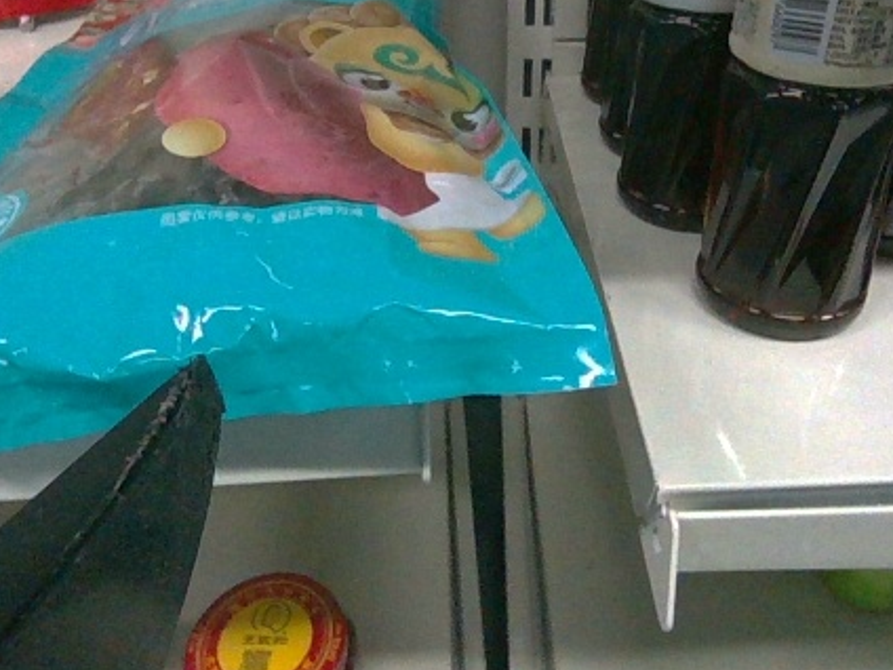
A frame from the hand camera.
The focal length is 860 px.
Looking at the image, does the teal snack bag sit to the right of the end effector? (Y/N) -> N.
Please say if the oolong tea bottles is on the left or right of the tool. -> right
Find the distance between the teal snack bag and the camera. Measure in millimetres. A rough figure will do. Digits only. -> 221
